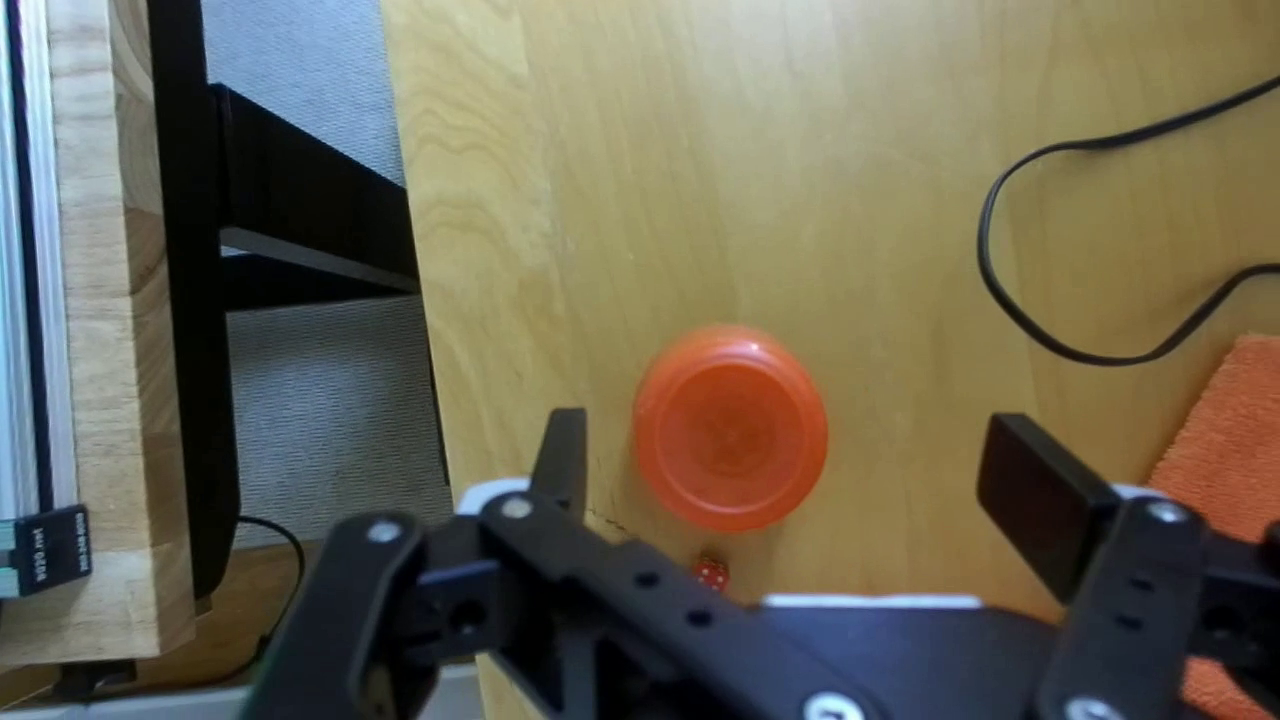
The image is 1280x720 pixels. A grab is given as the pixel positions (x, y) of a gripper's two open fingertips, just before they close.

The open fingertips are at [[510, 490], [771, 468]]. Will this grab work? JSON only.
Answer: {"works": false, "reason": "finger_hits_object"}

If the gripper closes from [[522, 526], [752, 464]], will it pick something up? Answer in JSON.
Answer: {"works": false, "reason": "finger_hits_object"}

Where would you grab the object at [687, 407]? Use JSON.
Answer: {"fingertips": [[609, 450], [846, 394]]}

